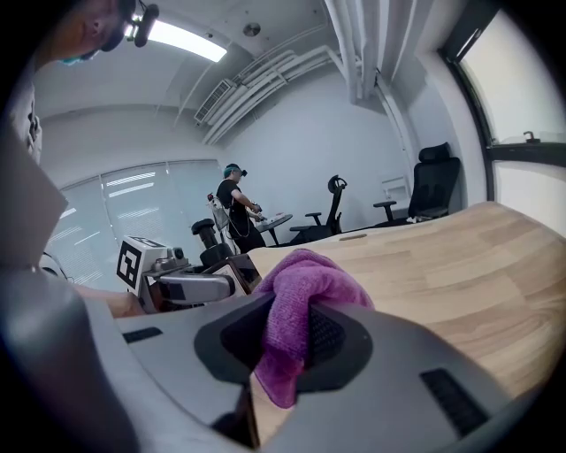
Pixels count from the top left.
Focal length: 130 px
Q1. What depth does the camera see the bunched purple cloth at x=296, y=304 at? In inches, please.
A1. approximately 3.0 in

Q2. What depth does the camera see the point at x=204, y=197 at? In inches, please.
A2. approximately 88.4 in

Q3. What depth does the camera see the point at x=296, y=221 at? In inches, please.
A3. approximately 96.0 in

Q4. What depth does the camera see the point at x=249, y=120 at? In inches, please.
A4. approximately 85.3 in

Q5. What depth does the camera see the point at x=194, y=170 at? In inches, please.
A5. approximately 82.8 in

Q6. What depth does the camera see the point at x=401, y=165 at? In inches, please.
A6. approximately 55.4 in

